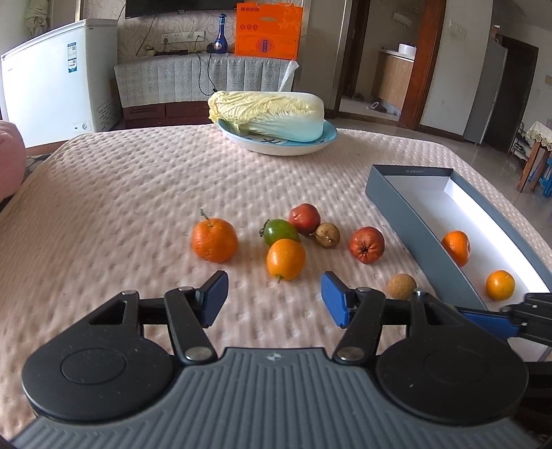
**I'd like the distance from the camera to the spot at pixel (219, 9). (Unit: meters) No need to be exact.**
1.39 meters.

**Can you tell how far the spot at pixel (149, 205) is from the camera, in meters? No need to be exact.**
0.27 meters.

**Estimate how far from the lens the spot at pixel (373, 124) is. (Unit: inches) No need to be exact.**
91 inches.

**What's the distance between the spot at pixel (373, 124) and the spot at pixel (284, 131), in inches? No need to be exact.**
90 inches.

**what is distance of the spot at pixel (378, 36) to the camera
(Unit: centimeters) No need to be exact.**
264 centimeters.

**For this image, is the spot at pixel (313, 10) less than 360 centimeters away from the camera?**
Yes.

